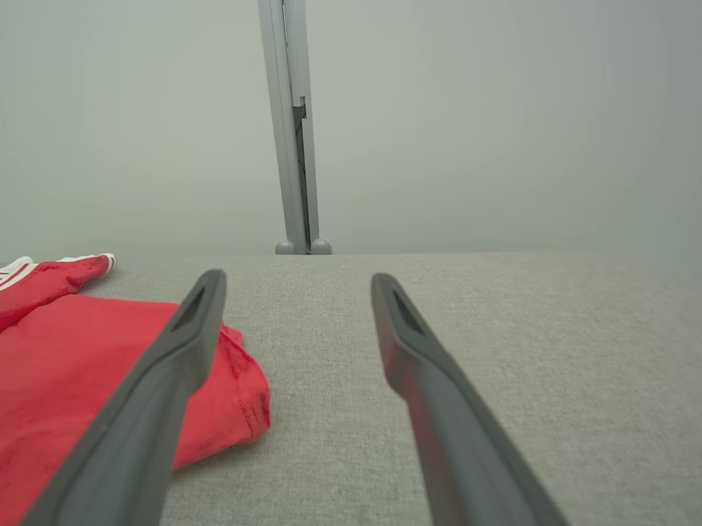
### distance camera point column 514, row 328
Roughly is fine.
Close to 12 inches.

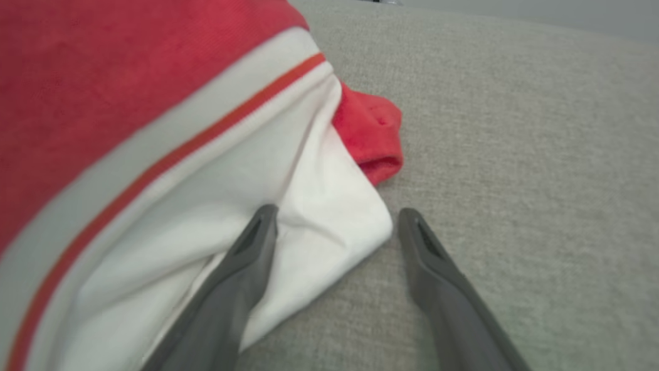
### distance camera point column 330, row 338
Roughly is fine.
Close to 3 inches.

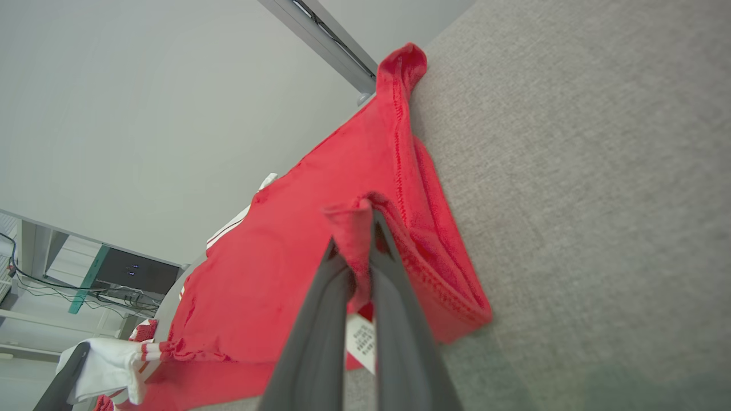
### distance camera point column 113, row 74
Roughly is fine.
Close to 20 inches.

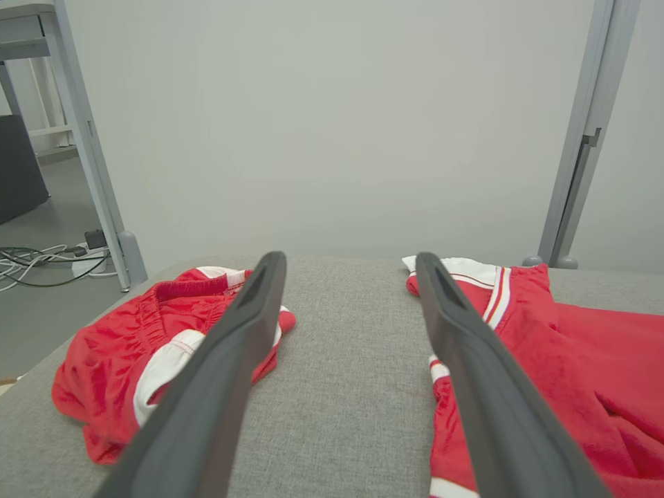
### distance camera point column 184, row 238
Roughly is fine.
Close to 34 inches.

